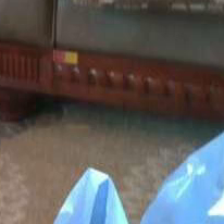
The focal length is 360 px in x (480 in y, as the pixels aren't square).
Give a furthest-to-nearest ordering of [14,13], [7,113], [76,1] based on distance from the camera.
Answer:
[7,113] > [14,13] > [76,1]

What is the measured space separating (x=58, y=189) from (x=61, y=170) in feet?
0.19

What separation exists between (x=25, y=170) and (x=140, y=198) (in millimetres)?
239

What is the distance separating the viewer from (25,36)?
0.78 metres

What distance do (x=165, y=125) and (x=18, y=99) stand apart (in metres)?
0.38

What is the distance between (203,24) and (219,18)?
27mm

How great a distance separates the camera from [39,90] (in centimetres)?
80.6

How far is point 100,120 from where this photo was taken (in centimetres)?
93.2

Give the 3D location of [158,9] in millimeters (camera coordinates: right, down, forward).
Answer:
(78, -138, 681)

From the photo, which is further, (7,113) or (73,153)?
(7,113)

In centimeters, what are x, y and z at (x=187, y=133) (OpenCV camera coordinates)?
(17.8, 4.1, 92.0)

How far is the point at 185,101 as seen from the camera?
77.9cm

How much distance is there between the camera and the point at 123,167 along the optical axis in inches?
30.66

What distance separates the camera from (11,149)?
77.8cm

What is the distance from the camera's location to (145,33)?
2.497ft

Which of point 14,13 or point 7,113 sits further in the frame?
point 7,113

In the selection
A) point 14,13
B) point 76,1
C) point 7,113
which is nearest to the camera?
point 76,1

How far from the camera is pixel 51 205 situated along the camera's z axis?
65.3 cm

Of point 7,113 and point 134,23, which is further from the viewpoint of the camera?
point 7,113

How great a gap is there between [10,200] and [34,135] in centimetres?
21.0

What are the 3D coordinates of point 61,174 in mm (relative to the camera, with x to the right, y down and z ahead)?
(-106, 97, 728)

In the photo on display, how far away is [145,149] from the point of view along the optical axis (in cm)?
84.1

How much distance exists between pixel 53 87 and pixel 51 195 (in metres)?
0.21
